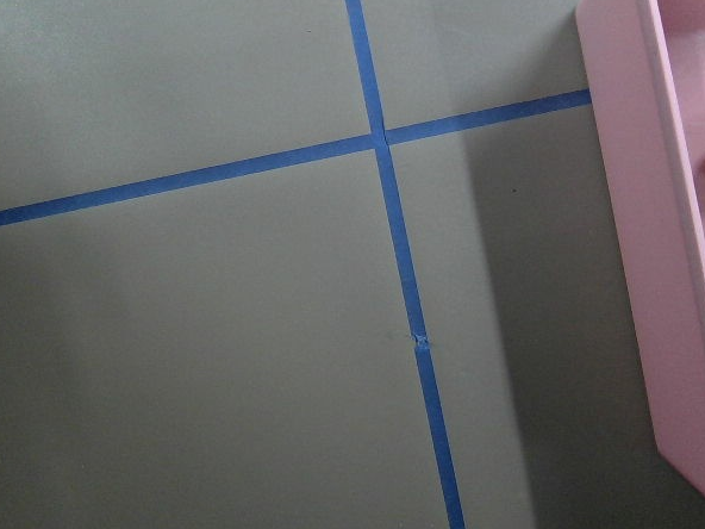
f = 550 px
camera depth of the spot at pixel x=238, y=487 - 0.368 m
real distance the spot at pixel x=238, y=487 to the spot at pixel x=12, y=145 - 0.275 m
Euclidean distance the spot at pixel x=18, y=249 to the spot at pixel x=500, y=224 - 0.322 m
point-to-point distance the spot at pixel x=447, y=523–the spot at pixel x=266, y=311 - 0.183 m
